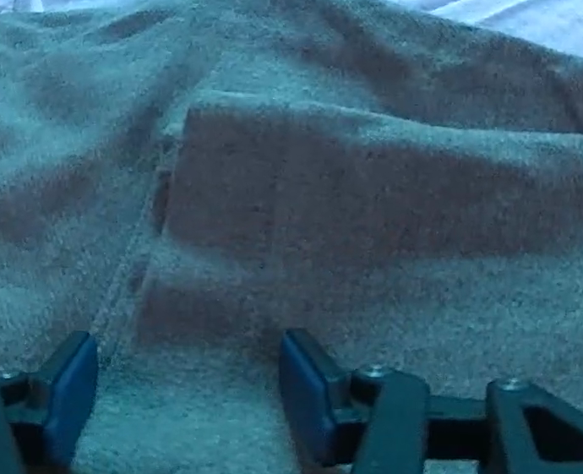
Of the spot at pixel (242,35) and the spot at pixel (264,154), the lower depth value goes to the spot at pixel (264,154).
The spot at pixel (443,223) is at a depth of 17.5cm.
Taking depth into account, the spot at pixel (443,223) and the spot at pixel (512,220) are 2.1cm apart.
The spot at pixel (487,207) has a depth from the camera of 17.5cm.
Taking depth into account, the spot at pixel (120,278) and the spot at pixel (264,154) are 5.6cm apart.
